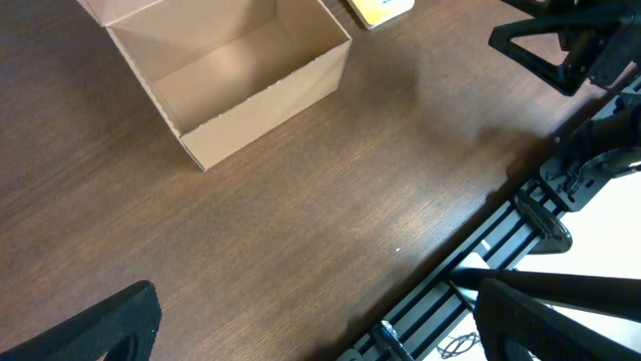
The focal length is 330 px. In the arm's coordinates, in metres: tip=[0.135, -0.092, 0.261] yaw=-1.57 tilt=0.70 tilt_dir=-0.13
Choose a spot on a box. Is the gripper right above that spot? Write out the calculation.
Box: at (236, 60)
Going straight down, the gripper lands at: (293, 269)
Offset right in the picture ≈ -0.079 m
Offset up in the picture ≈ 0.255 m
Picture right, in the arm's axes = (cos(yaw), sin(yaw)) = (cos(-1.57), sin(-1.57)) = (0.001, -1.000)
Picture up, in the arm's axes = (-sin(yaw), cos(yaw)) = (1.000, 0.001)
Move = offset right × picture right + offset up × picture up = -0.079 × (0.001, -1.000) + 0.255 × (1.000, 0.001) = (0.255, 0.079) m
New position = tip + move = (0.135, -0.092) + (0.255, 0.079) = (0.390, -0.013) m
Distance to move = √(0.255² + 0.079²) = 0.267 m
Lined up (within 0.02 m)? 0.267 ≥ 0.02, so no
